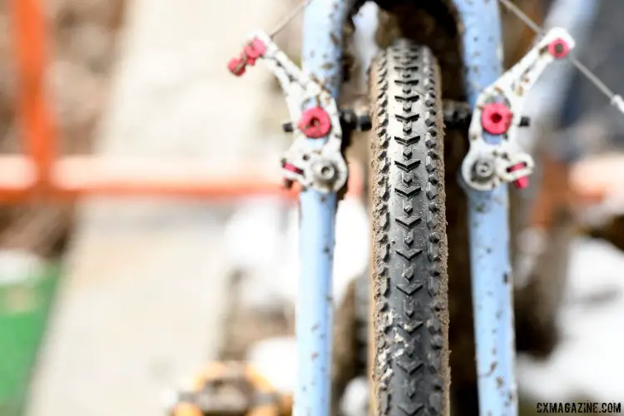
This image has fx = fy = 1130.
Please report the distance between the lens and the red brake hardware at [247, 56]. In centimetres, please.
Approximately 51.8 cm.
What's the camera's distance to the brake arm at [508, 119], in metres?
Around 0.512 m.
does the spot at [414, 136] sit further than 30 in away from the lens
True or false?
False
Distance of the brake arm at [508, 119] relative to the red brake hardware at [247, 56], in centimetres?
Around 12.2 cm.
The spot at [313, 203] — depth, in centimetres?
The depth is 53.8 cm.
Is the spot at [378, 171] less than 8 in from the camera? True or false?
False
